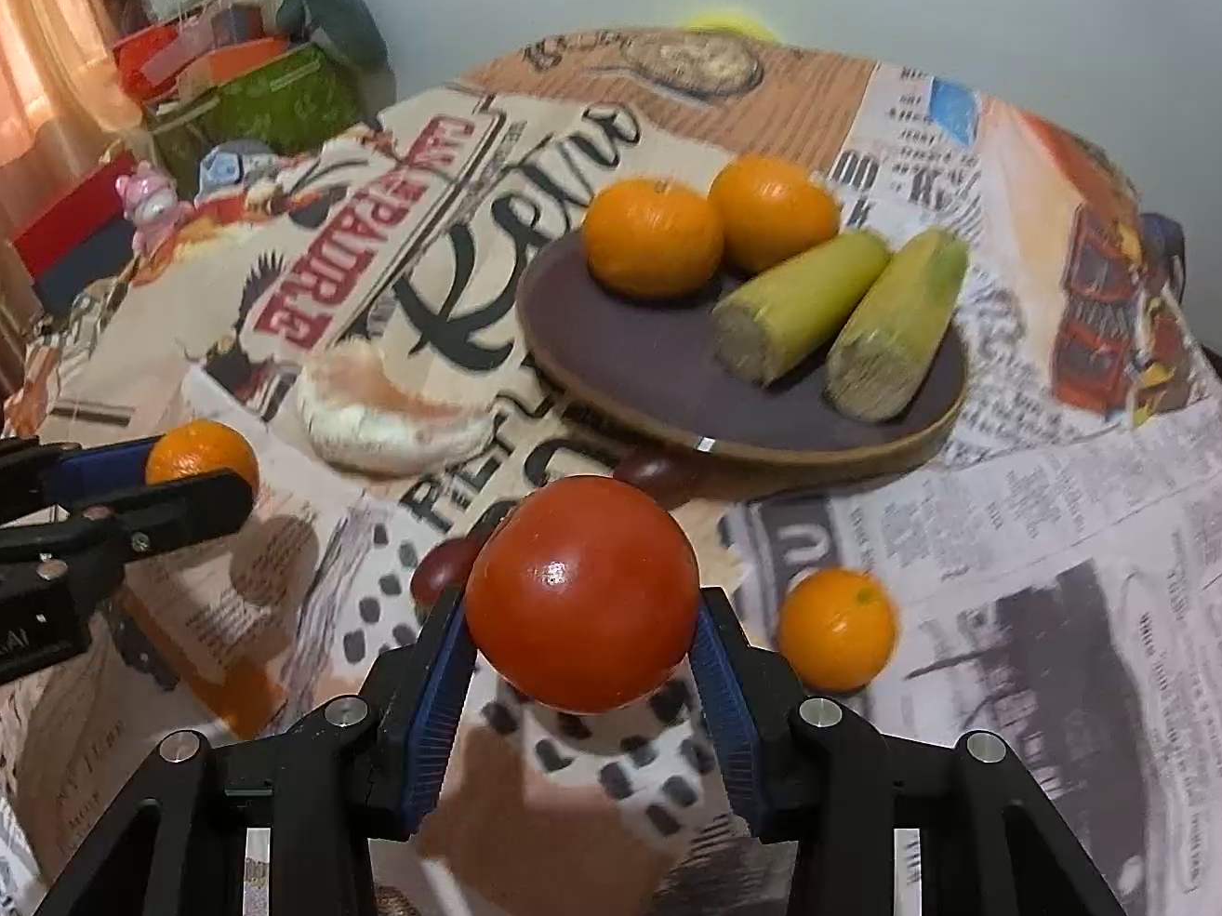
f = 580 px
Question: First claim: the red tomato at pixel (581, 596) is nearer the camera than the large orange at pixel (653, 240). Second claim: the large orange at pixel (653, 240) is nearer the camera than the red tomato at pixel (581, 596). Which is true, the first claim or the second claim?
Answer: the first claim

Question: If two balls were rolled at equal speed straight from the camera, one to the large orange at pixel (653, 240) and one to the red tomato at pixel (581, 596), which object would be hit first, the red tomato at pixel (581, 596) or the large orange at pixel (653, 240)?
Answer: the red tomato

